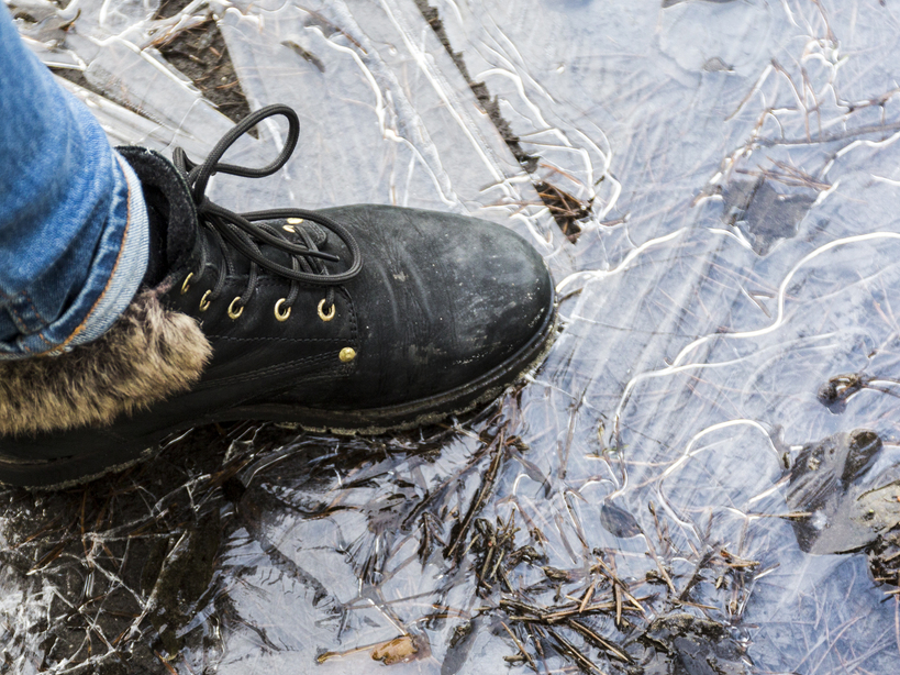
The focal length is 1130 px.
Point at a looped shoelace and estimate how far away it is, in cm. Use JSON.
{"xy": [255, 221], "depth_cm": 50.1}
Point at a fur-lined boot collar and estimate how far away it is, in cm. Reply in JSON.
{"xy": [55, 378], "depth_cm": 42.5}
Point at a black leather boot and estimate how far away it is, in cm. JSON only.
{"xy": [252, 330], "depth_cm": 47.7}
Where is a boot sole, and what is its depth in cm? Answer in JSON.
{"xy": [269, 413], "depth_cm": 51.9}
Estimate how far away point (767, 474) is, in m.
0.509
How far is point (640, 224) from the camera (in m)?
0.553
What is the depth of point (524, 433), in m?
0.522
